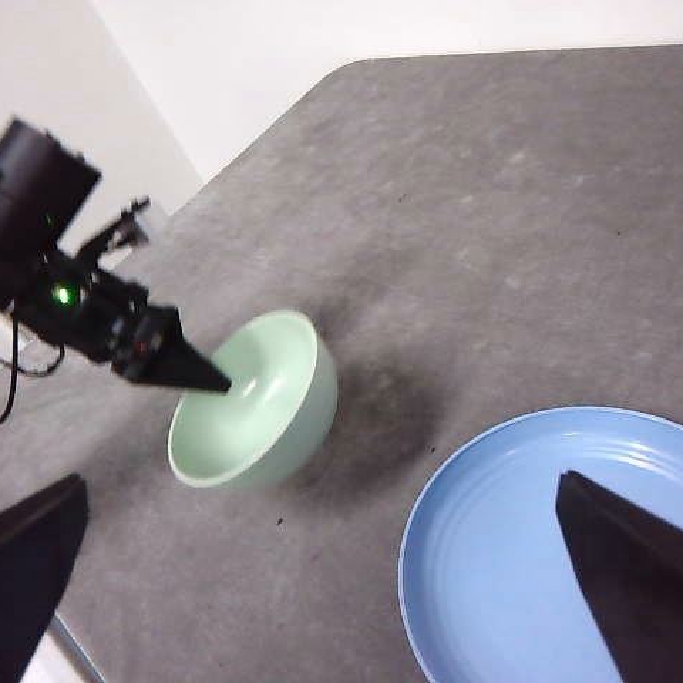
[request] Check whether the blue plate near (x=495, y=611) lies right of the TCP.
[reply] Yes.
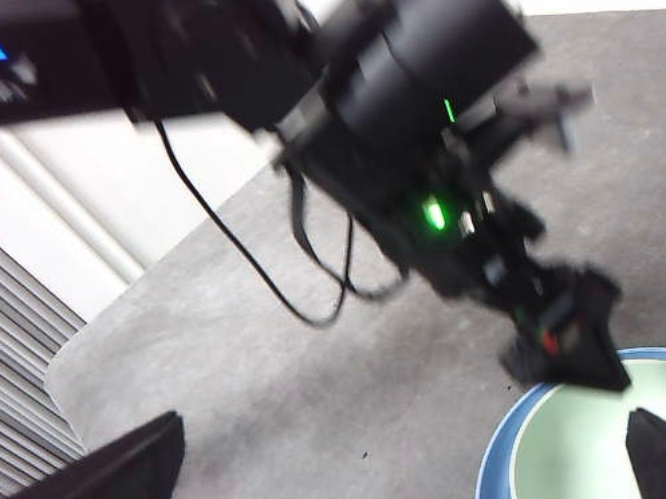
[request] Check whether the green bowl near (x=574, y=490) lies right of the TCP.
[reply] Yes.
